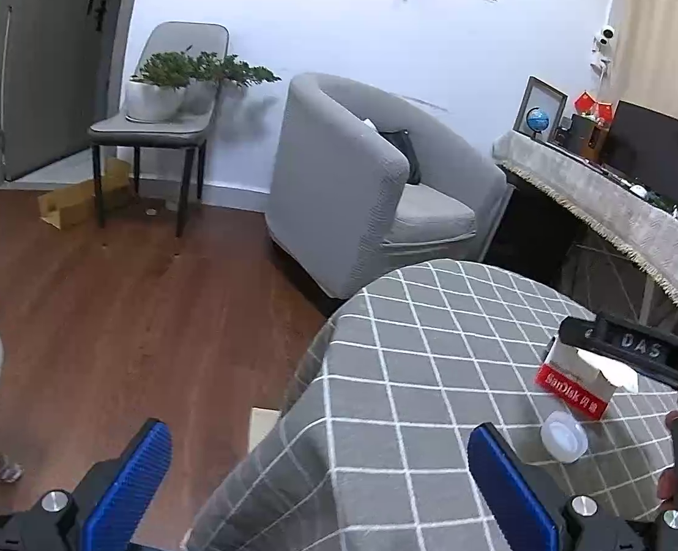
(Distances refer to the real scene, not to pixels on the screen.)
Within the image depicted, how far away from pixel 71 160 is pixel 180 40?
1282 millimetres

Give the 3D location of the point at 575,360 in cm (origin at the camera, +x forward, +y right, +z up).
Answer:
(26.4, 19.9, -6.5)

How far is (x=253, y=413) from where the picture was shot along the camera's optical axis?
0.778m

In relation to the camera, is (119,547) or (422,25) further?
(422,25)

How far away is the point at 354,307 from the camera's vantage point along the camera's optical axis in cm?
29.6

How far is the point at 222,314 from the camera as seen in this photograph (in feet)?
3.407

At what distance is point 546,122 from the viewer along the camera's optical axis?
1452mm

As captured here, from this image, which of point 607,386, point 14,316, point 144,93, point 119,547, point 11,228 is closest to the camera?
point 119,547

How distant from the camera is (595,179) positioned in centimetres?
104.7

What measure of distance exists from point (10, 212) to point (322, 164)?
1.489 m

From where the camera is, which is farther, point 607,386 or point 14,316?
point 14,316

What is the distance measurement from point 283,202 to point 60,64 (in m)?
1.889

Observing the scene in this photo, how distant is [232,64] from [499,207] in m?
1.211

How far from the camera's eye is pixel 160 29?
1.171 metres

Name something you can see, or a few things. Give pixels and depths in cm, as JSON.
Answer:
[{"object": "red-and-white box", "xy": [581, 381], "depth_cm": 26.2}, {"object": "table", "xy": [413, 341], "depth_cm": 27.7}]

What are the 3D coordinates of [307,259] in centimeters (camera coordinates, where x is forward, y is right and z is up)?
(111.4, -9.3, 4.9)

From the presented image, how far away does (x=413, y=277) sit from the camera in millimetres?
366

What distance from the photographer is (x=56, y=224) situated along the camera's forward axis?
1206 millimetres
